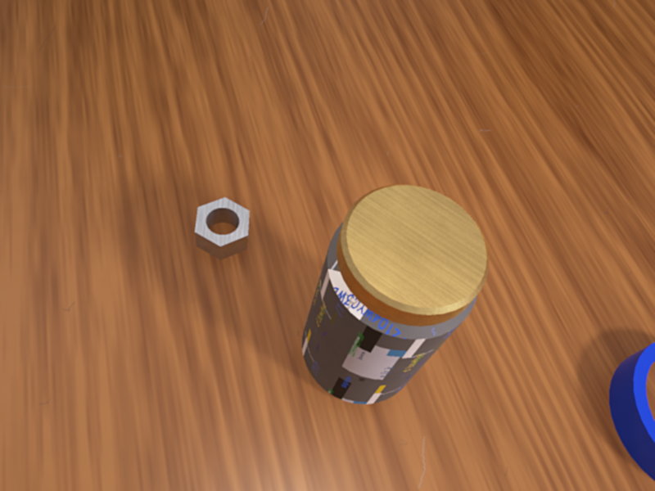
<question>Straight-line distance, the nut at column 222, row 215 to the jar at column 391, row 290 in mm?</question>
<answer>173 millimeters</answer>
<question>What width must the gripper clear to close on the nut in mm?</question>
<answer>31 millimeters</answer>
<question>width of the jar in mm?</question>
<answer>61 millimeters</answer>
